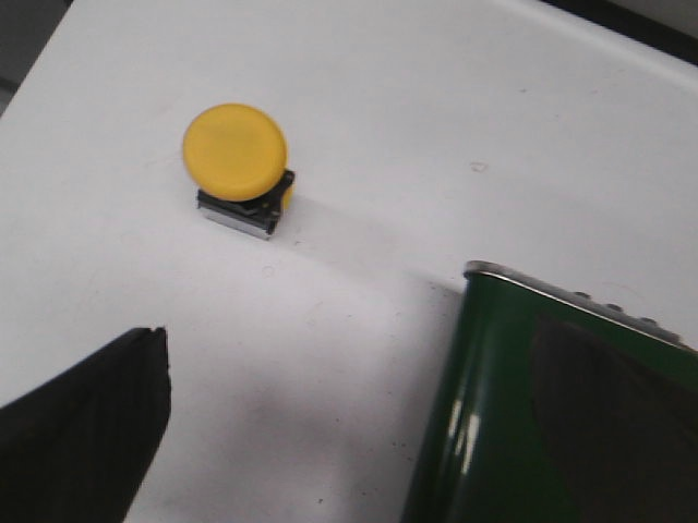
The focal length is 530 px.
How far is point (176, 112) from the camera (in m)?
0.278
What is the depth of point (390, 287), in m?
0.267
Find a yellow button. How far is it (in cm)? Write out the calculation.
Position in the image: (233, 147)
Edges: (183, 152), (286, 152)
Size in pixels = 286 - 183 = 103 px
True size ≈ 3.8 cm
Distance = focal length × true size / size in pixels = 530 × 3.8 / 103 = 19.6 cm
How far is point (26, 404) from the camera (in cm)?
7.0
